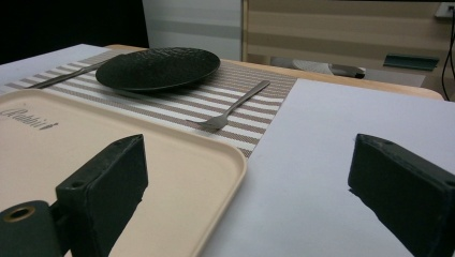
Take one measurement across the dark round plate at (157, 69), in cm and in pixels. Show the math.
Real size ≈ 20.2 cm
Opposite edges: (97, 79), (219, 58)
Apparent size = √((219 - 97)² + (79 - 58)²) = 124 px
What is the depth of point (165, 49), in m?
0.484
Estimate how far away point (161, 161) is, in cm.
22.8
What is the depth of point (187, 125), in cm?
28.3
